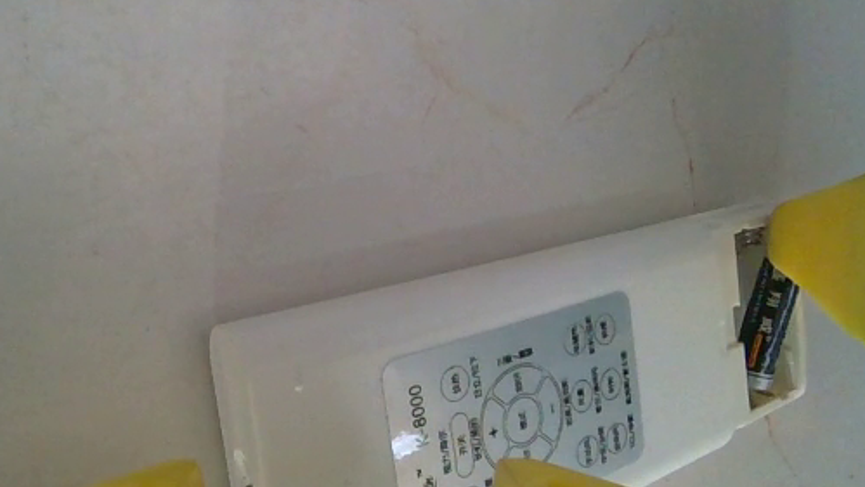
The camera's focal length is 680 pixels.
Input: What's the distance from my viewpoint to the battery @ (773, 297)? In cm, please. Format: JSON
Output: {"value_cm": 16.2}
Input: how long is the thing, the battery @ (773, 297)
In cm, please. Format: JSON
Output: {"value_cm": 2.7}
